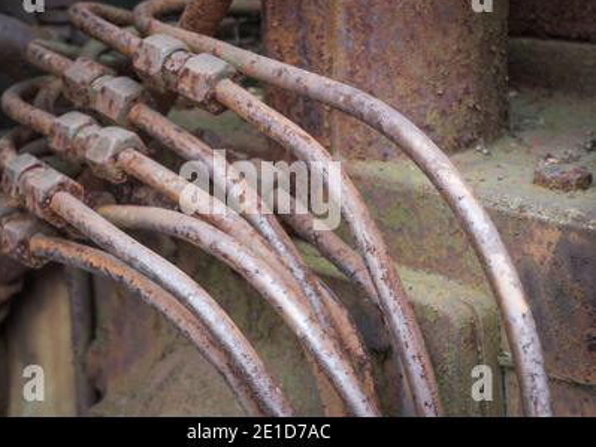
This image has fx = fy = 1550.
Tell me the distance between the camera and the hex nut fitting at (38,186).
That's 68.3 cm.

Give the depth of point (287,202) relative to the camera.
Close to 67.8 cm.

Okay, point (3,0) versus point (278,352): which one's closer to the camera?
That's point (278,352).

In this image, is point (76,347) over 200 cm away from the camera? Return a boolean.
False

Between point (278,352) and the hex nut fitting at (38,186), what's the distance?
Somewhere around 13.7 cm.

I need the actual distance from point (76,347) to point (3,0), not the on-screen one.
Roughly 20.2 cm in a straight line.

